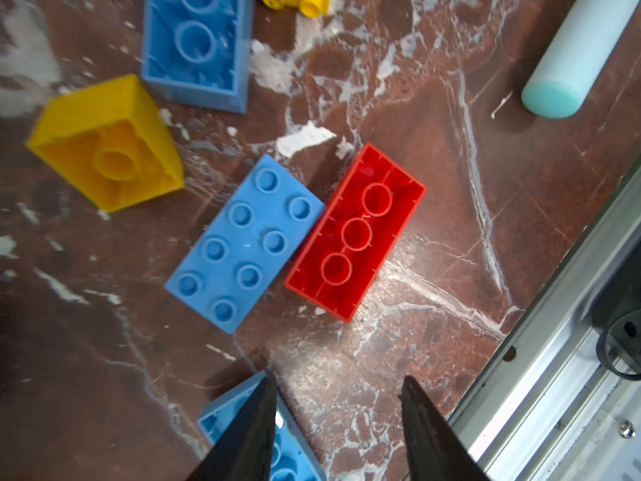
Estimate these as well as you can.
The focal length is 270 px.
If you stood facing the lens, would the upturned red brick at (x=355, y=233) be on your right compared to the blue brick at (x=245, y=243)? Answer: no
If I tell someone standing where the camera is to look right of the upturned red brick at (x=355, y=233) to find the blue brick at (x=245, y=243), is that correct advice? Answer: no
